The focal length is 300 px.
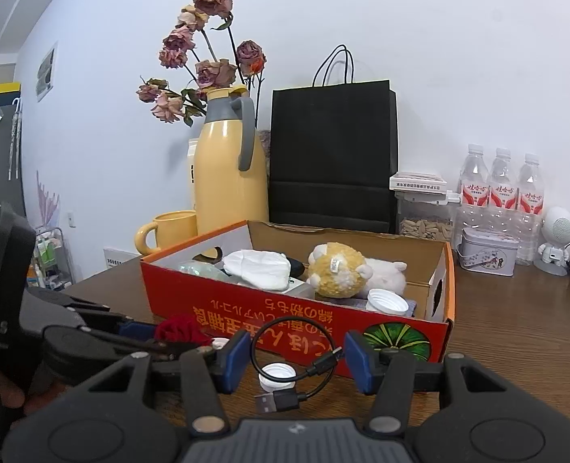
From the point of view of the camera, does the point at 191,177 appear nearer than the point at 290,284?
No

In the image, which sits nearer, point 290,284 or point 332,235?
point 290,284

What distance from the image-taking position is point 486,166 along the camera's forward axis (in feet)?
1.671

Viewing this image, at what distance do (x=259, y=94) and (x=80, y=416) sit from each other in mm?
778

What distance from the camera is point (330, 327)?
0.722 feet

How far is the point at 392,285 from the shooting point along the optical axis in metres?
0.325

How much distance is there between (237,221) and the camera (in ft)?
1.716

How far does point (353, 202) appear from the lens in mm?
555

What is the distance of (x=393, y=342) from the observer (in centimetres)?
19.7

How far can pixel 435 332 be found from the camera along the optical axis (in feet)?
0.592

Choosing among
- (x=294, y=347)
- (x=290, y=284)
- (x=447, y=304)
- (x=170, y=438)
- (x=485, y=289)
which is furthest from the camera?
(x=485, y=289)

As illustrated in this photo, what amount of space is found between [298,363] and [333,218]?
0.373 metres

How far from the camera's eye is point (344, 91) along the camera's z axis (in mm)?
524

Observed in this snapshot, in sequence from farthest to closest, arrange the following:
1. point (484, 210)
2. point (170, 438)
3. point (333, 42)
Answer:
point (333, 42) > point (484, 210) > point (170, 438)

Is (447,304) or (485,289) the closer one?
(447,304)

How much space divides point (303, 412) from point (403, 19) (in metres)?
0.742

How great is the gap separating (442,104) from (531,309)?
0.440 metres

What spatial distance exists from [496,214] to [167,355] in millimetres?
592

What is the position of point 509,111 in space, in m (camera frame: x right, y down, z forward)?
(0.460, -0.270, 0.461)

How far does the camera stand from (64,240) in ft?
4.843

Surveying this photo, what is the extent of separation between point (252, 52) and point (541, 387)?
0.662 meters

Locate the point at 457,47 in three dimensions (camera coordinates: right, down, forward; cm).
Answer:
(35.9, -41.3, 47.9)

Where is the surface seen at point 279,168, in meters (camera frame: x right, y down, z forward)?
(-0.011, -0.131, 0.620)
